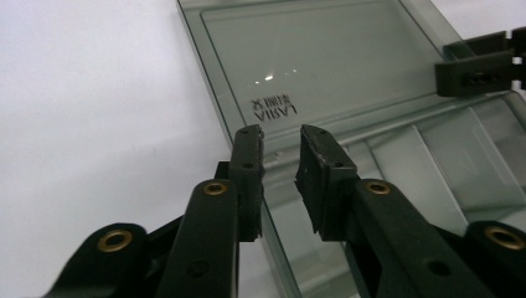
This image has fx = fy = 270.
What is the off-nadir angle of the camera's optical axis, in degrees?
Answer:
23
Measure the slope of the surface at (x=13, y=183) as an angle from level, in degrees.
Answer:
0
